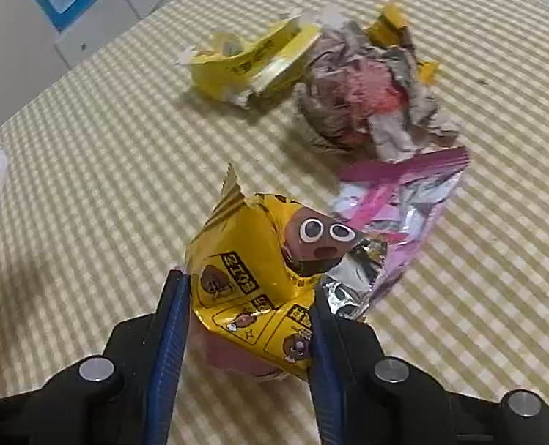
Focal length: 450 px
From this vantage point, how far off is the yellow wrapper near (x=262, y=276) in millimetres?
119 mm
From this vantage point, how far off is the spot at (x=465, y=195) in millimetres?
226 mm
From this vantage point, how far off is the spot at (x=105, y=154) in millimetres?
329 mm
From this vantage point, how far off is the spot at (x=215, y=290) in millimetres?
122 mm
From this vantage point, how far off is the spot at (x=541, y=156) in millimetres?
222 mm
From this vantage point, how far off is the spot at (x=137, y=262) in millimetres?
265 mm
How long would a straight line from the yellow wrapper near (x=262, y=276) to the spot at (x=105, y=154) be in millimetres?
255 mm
